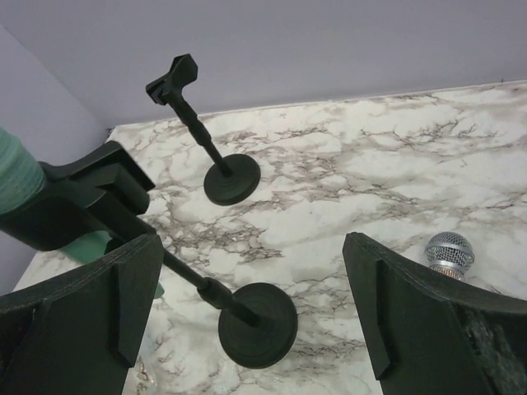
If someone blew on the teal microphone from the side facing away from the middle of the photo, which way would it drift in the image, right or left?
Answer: right
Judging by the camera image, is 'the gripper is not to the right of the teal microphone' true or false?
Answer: false
